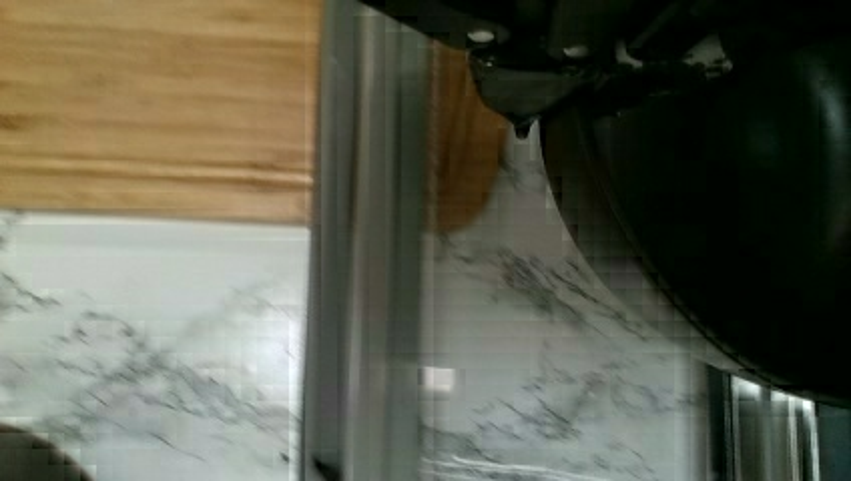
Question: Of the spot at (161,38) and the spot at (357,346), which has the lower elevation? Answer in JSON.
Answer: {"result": "spot at (161,38)"}

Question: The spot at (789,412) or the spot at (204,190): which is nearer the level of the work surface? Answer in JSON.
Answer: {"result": "spot at (204,190)"}

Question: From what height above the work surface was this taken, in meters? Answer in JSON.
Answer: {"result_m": 0.290}

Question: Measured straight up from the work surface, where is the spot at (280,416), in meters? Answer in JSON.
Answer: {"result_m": 0.000}

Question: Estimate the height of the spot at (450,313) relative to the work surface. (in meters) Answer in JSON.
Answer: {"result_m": 0.000}

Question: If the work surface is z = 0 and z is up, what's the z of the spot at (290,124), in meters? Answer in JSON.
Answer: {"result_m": 0.020}

